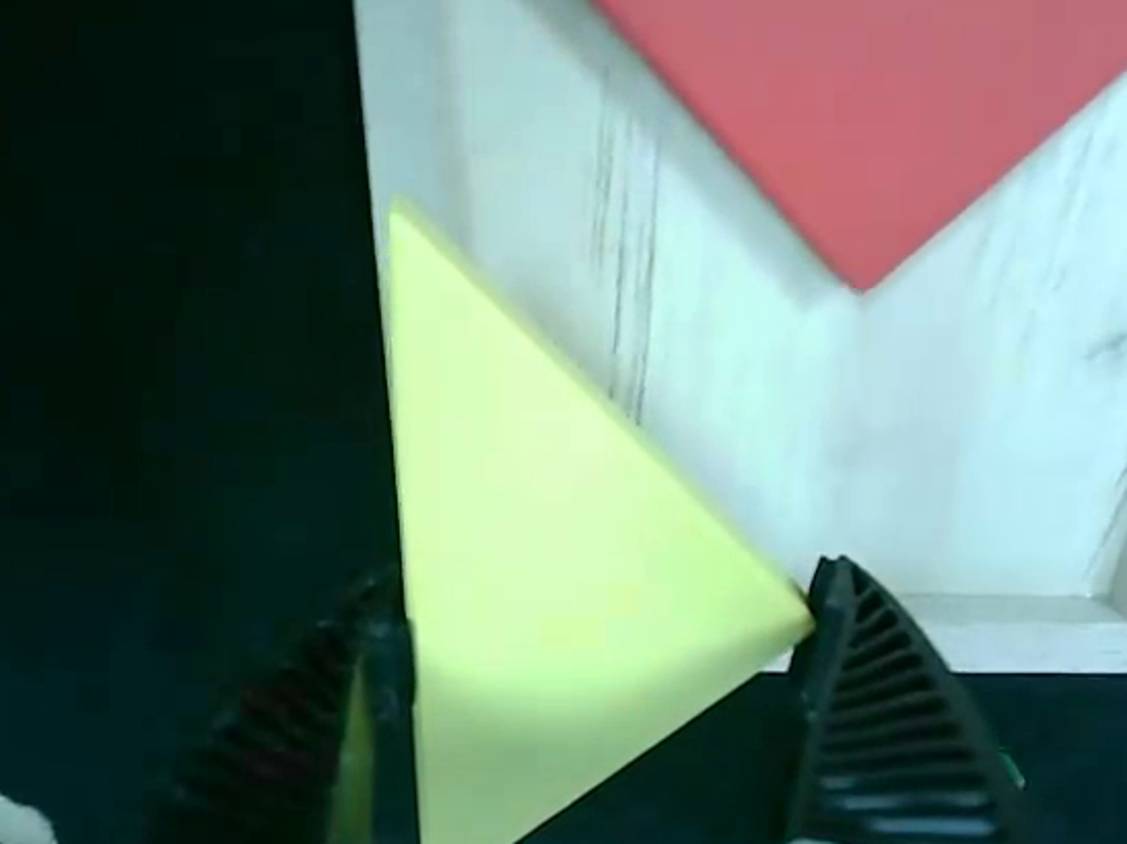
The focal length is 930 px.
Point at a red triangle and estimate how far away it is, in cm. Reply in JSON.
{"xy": [868, 97], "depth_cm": 11.1}
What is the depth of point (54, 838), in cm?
17.7
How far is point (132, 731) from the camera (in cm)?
16.4
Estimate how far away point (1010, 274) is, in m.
0.13
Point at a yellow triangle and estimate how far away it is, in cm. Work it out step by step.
Position in the image: (520, 509)
Opposite edges: (402, 549), (729, 526)
Size in pixels = sqrt((729 - 402)^2 + (549 - 526)^2) = 328 px
True size ≈ 4.0 cm
Distance from the camera = focal length * true size / size in pixels = 930 * 4.0 / 328 = 11.3 cm
